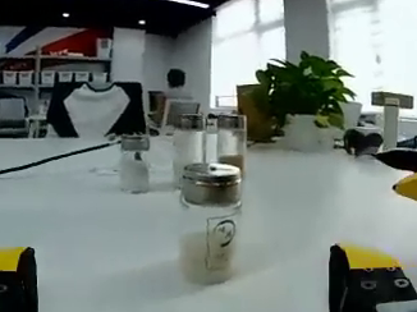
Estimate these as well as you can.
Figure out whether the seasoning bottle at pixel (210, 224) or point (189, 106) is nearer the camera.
The seasoning bottle at pixel (210, 224).
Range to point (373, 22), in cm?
196.4 centimetres.
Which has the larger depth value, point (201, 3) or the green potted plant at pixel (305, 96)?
Point (201, 3).
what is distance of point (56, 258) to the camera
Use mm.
196 millimetres.
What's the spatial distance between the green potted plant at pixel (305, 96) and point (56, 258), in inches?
35.4 inches.
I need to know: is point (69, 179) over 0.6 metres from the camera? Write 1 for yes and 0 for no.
0
